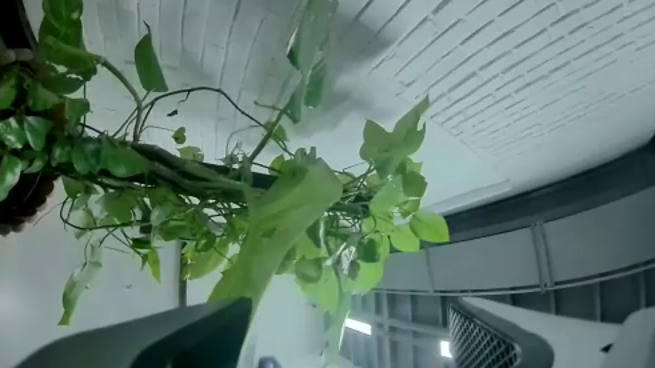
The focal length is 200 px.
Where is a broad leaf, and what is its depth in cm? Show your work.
Pixel: (428, 226)
Opposite edges: (410, 226), (446, 226)
Size in the image = 446 - 410 = 36 px
Actual size ≈ 13.2 cm
Distance = focal length · actual size / size in the image = 200 · 13.2 / 36 = 73.3 cm
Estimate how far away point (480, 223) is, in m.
2.243
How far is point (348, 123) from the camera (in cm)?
77.5
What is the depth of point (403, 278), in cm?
271.6
